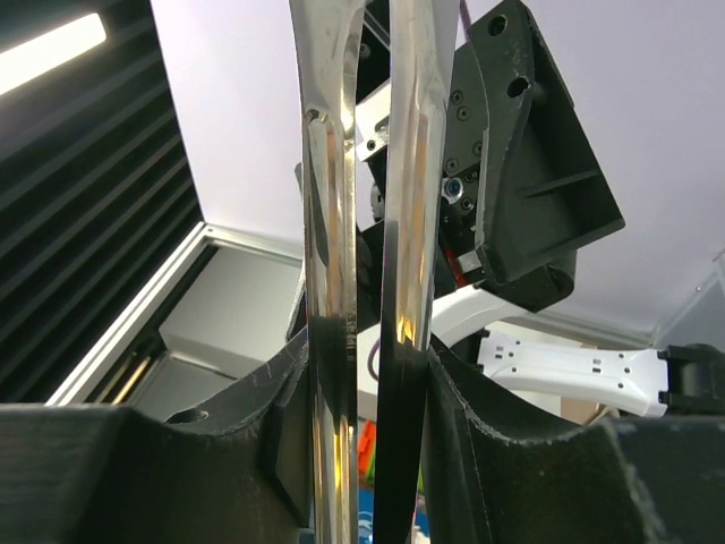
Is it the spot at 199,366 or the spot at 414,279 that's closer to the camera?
the spot at 414,279

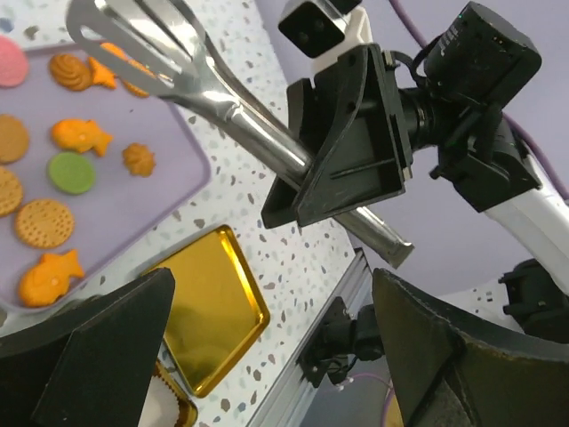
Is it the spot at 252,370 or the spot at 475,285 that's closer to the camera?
the spot at 252,370

